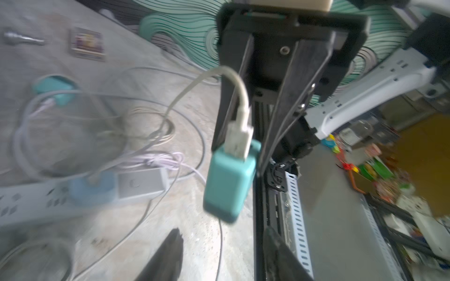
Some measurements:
Q: From fingertips to the blue charger at (92, 187), what's the distance? Report lengths in centimetres. No need to be exact.
A: 19 centimetres
